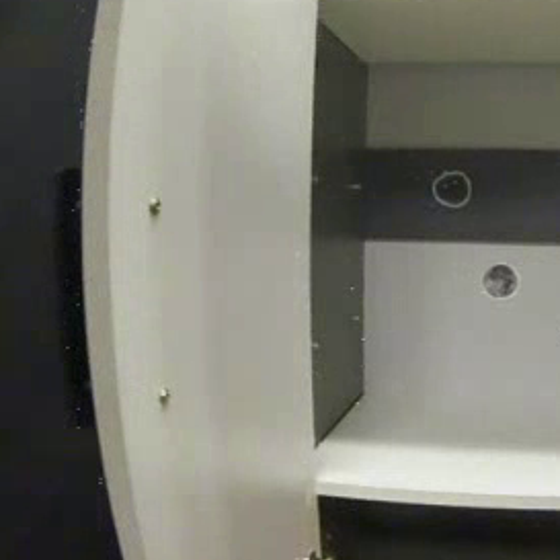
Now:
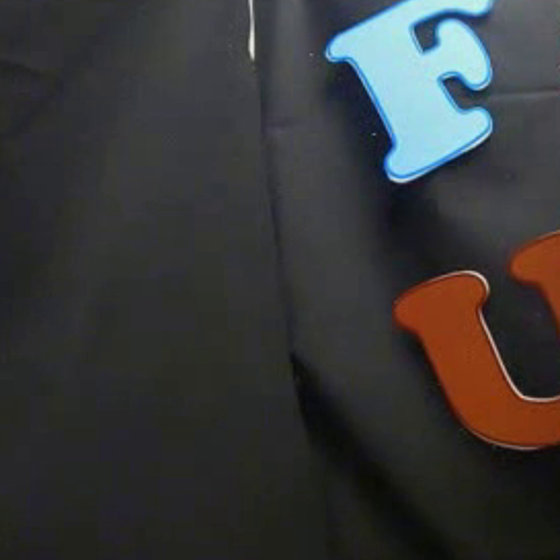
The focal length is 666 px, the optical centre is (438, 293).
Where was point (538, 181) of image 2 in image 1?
hidden
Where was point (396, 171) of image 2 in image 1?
hidden
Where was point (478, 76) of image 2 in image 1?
hidden
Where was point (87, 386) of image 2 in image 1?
out of view
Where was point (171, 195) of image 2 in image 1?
[38, 90]
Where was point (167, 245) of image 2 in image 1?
[29, 129]
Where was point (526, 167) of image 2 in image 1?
hidden
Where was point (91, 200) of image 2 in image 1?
out of view
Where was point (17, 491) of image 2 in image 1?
out of view
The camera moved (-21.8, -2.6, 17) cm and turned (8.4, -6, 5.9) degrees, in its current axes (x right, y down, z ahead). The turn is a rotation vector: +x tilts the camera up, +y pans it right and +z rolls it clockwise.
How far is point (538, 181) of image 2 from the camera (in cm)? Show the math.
Same point in image 1: hidden, so can't triangulate
Depth by eye ≈ 95.1 cm
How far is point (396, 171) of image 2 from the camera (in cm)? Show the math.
Same point in image 1: hidden, so can't triangulate
Depth by eye ≈ 98.9 cm
